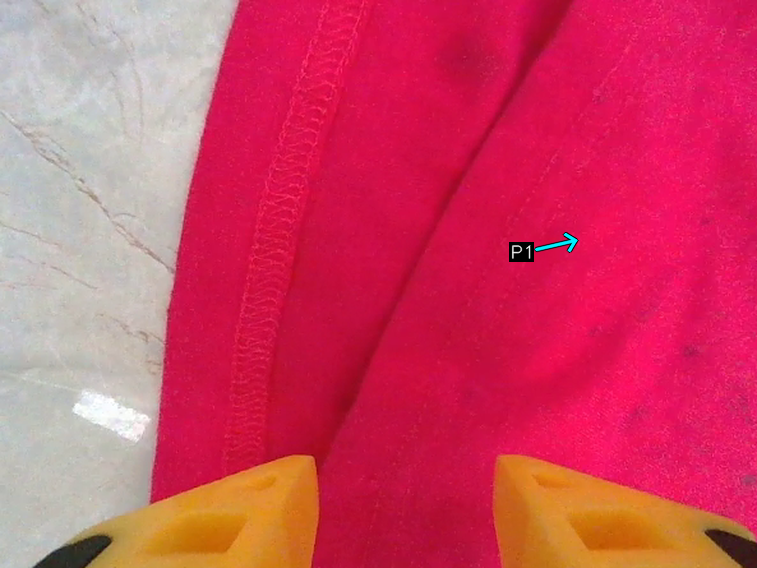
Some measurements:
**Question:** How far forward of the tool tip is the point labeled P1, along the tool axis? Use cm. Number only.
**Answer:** 4

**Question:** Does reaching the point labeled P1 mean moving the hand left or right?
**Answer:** right

